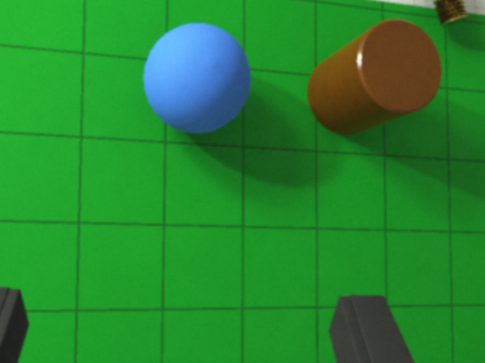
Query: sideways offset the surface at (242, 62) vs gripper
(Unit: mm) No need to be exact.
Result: right: 29 mm
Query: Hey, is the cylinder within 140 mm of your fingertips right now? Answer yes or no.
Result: no
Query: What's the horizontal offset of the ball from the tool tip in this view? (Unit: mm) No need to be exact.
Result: right: 6 mm
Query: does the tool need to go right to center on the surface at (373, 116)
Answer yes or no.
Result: yes
